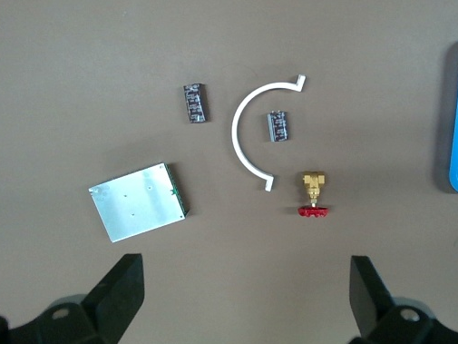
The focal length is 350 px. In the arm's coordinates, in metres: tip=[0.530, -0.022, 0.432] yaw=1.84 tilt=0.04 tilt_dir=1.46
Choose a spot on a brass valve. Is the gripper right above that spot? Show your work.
Brass valve: at (313, 179)
Where the gripper would land: (253, 152)
Gap right in the picture ≈ 0.098 m
Gap up in the picture ≈ -0.044 m
Picture right, in the arm's axes = (cos(yaw), sin(yaw)) = (cos(1.84), sin(1.84)) = (-0.266, 0.964)
Picture up, in the arm's axes = (-sin(yaw), cos(yaw)) = (-0.964, -0.266)
Move = gap right × picture right + gap up × picture up = 0.098 × (-0.266, 0.964) + (-0.044) × (-0.964, -0.266) = (0.016, 0.106) m
Target = tip + move = (0.530, -0.022) + (0.016, 0.106) = (0.546, 0.084) m
Length of the move = √(0.016² + 0.106²) = 0.107 m
Lined up (within 0.02 m)? 0.107 ≥ 0.02, so no
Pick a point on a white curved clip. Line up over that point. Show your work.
White curved clip: at (278, 85)
Where the gripper would land: (253, 152)
Gap right in the picture ≈ 0.042 m
Gap up in the picture ≈ 0.110 m
Picture right, in the arm's axes = (cos(yaw), sin(yaw)) = (cos(1.84), sin(1.84)) = (-0.266, 0.964)
Picture up, in the arm's axes = (-sin(yaw), cos(yaw)) = (-0.964, -0.266)
Move = gap right × picture right + gap up × picture up = 0.042 × (-0.266, 0.964) + 0.110 × (-0.964, -0.266) = (-0.117, 0.011) m
Target = tip + move = (0.530, -0.022) + (-0.117, 0.011) = (0.413, -0.011) m
Length of the move = √((-0.117)² + 0.011²) = 0.118 m
Lined up already (within 0.02 m)? 0.118 ≥ 0.02, so no
